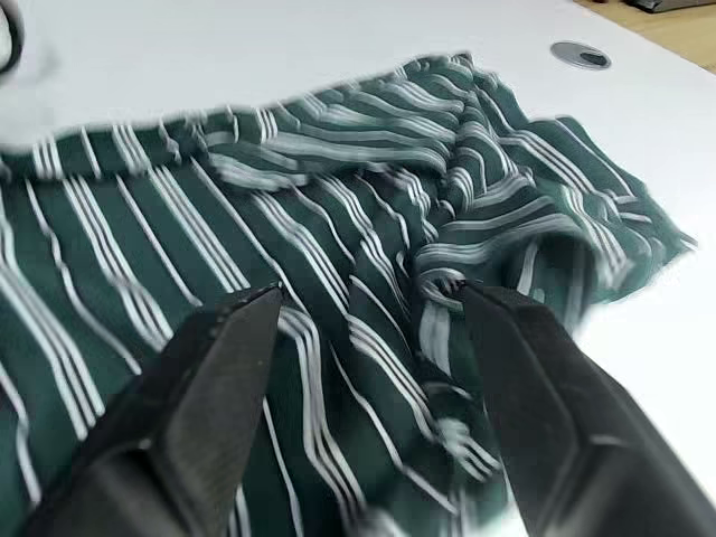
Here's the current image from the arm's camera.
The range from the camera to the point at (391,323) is 0.14 meters.
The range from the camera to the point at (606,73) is 0.32 meters.
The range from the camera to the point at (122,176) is 0.19 meters.
